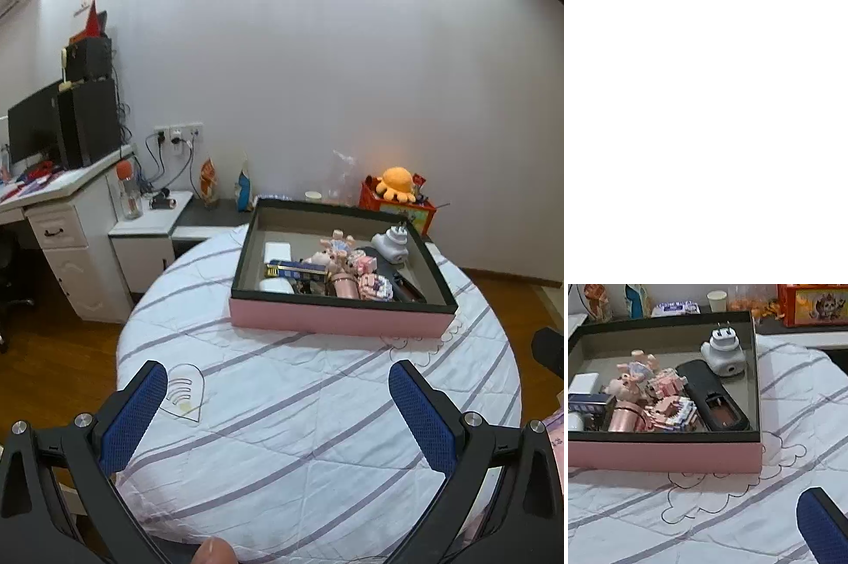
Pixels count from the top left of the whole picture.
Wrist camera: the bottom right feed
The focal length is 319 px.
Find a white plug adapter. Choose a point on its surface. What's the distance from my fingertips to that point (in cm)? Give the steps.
Where the fingertips would meet: pixel (664, 488), depth ≈ 12.9 cm
White plug adapter: pixel (725, 353), depth ≈ 40.2 cm
Ahead = object depth - fingertip depth = 40.2 - 12.9 = 27.3 cm
Right of the fingertips ≈ 8.0 cm
Down from the fingertips ≈ -9.7 cm
Distance = √(ahead² + right² + down²) = √(27.3² + 8.0² + (-9.7)²) = 30.1 cm
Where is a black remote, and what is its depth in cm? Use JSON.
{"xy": [712, 394], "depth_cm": 37.7}
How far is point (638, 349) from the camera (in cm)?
50.6
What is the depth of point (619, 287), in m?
1.293
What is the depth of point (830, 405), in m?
0.342
